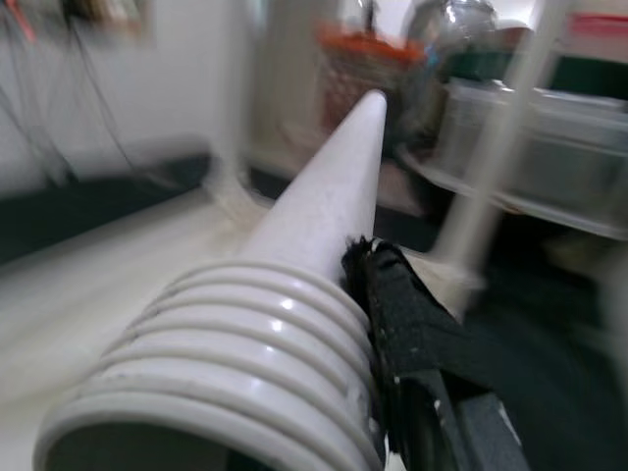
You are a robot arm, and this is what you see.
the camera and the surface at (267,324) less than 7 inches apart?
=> Yep.
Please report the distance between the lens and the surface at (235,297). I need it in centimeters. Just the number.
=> 7.5
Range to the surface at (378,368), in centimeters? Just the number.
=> 7.2
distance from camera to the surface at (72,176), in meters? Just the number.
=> 0.626
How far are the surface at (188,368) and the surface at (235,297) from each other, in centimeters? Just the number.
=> 1.6
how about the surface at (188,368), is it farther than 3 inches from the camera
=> Nope.
